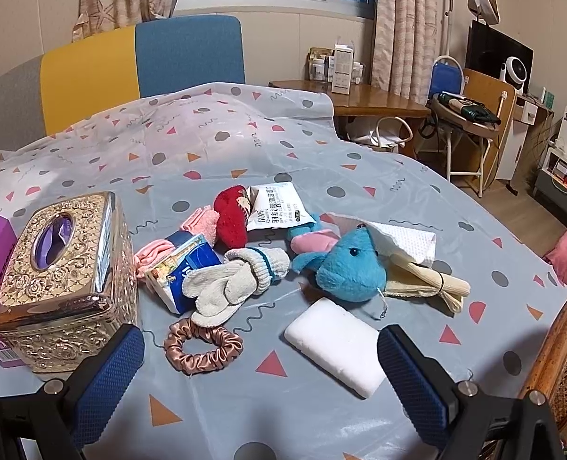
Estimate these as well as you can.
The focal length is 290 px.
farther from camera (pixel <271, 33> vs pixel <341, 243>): pixel <271, 33>
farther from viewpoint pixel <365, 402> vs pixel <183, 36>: pixel <183, 36>
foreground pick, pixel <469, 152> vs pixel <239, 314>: pixel <239, 314>
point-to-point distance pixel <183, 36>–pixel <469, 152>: 69.8 in
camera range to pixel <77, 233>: 8.3 in
